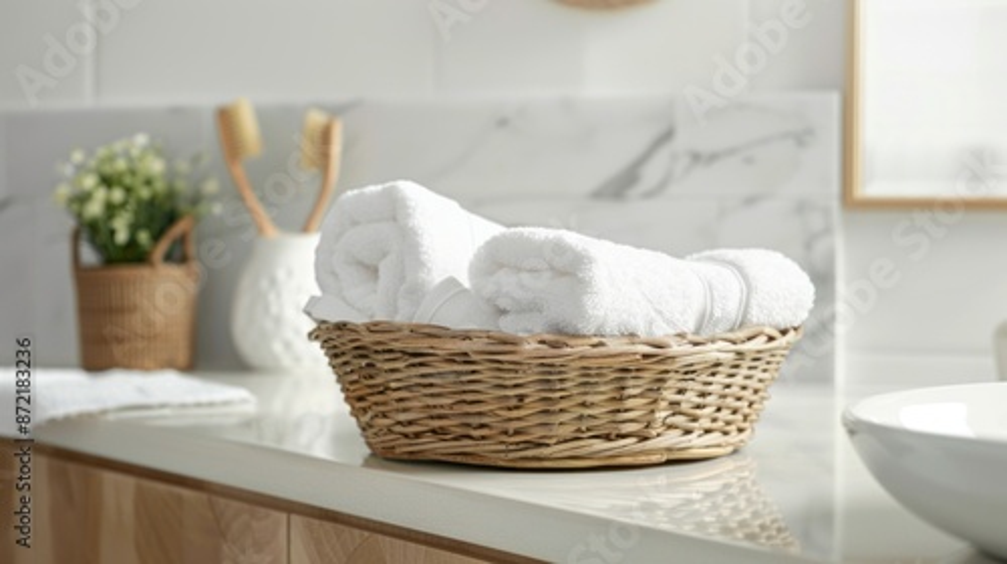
which farther the white ceramic vase or the wicker basket seen at (552, 391): The white ceramic vase.
the potted plant depth: 7.1 ft.
point (796, 375) vs point (498, 399) depth delta: 1.9 ft.
nearer item, point (697, 293) vs point (87, 139): Point (697, 293).
distance camera to the stack of white towels: 4.5 ft.
distance between the white ceramic vase seen at (276, 305) and the stack of white towels seen at (534, 274): 2.4 ft.
the wicker basket seen at (552, 391) to the potted plant seen at (135, 252) straight line: 2.9 ft.
